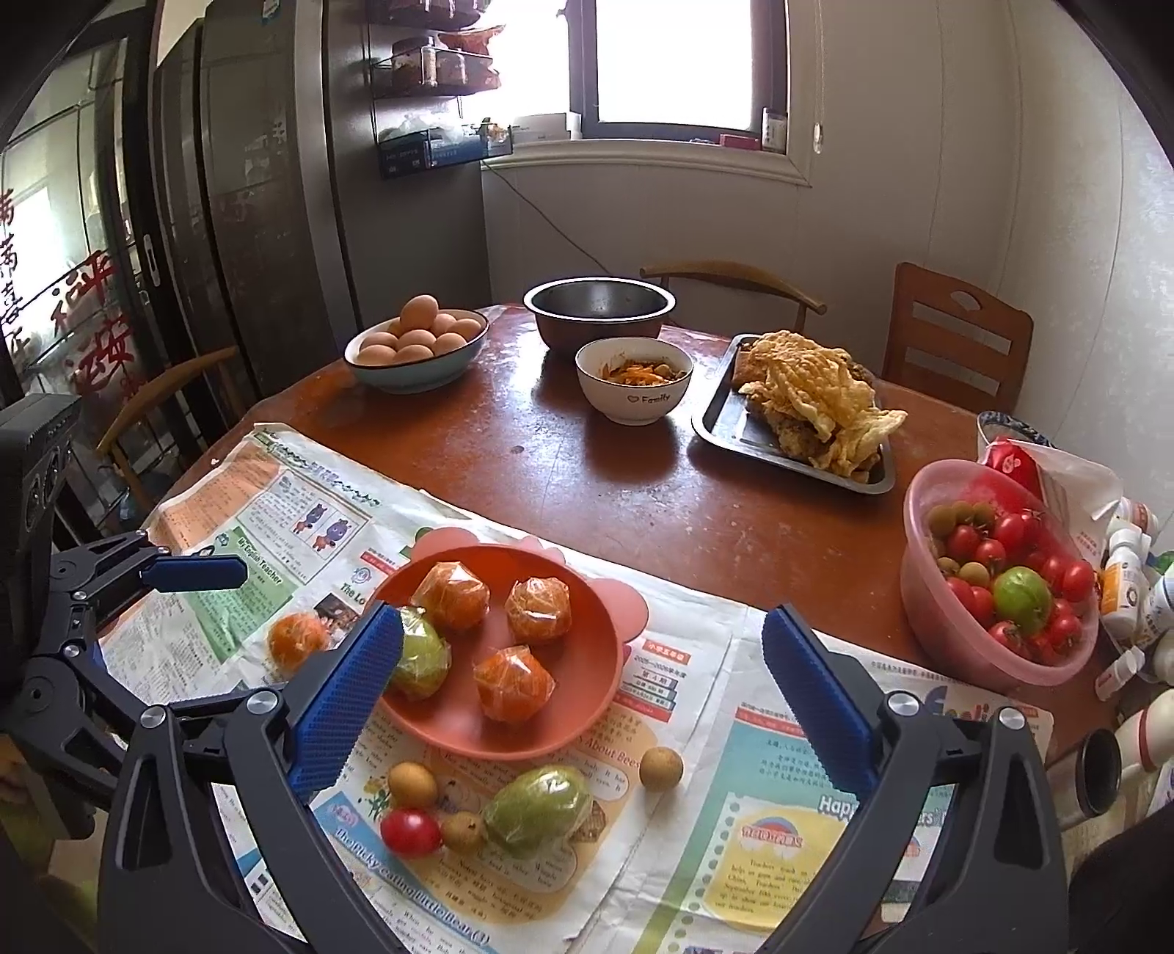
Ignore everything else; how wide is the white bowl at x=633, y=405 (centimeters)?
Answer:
The true width of the white bowl at x=633, y=405 is 10.0 centimeters.
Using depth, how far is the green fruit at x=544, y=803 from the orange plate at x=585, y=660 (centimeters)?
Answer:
The straight-line distance between the green fruit at x=544, y=803 and the orange plate at x=585, y=660 is 9.5 centimeters.
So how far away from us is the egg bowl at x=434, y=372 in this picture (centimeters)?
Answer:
The depth of the egg bowl at x=434, y=372 is 47.2 centimeters.
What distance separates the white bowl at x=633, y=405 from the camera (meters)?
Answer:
Relative to the camera, the white bowl at x=633, y=405 sits at a depth of 0.399 meters.
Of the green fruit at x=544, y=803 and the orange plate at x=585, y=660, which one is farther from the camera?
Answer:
Depth comparison of the orange plate at x=585, y=660 and the green fruit at x=544, y=803: the farther is the orange plate.
